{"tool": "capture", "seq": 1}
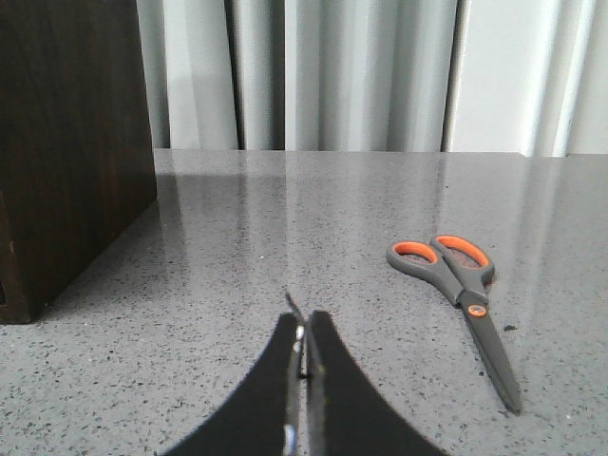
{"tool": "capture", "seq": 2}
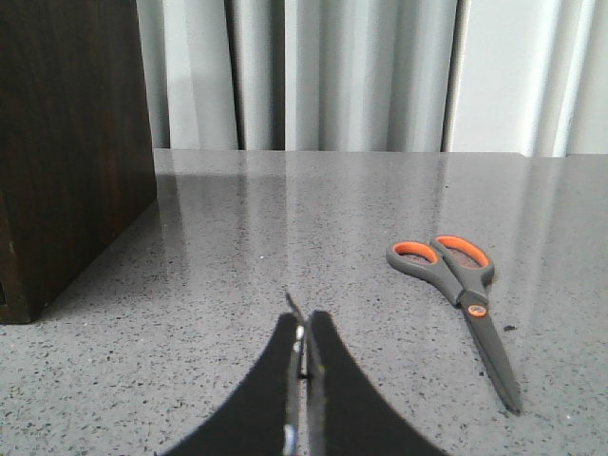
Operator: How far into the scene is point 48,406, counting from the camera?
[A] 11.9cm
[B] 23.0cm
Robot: B
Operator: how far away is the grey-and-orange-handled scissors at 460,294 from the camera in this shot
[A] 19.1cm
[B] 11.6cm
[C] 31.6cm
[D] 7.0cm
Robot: C
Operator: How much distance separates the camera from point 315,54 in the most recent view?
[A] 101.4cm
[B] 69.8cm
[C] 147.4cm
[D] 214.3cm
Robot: B
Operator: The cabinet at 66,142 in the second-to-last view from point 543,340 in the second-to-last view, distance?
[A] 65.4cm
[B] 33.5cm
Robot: B
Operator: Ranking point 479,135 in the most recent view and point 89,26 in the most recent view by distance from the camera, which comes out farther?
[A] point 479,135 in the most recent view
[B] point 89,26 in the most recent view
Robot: A
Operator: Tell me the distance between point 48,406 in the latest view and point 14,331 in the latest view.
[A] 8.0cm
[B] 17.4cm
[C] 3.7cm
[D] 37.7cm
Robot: A
